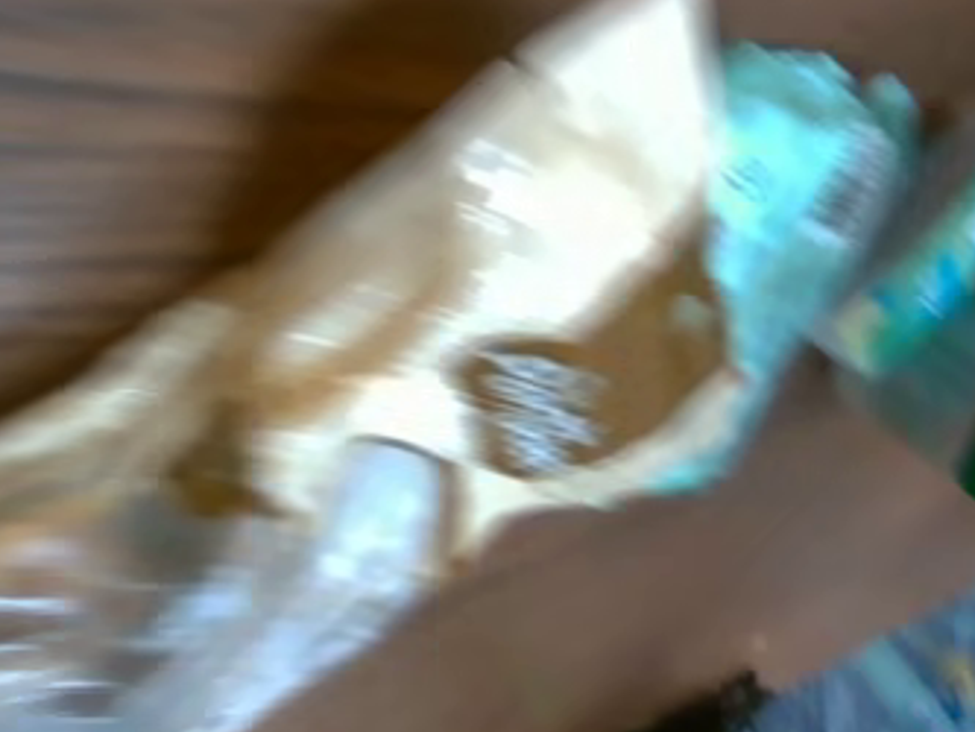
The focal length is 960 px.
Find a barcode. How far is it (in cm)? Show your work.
Pixel: (844, 203)
Edges: (830, 229), (887, 144)
Size in pixels = sqrt((887 - 830)**2 + (229 - 144)**2) = 102 px
True size ~ 2.5 cm
Distance from the camera = focal length * true size / size in pixels = 960 * 2.5 / 102 = 23.5 cm
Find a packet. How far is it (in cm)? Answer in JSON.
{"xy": [493, 349], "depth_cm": 16.6}
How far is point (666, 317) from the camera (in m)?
0.180
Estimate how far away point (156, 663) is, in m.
0.169
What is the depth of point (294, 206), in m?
0.180
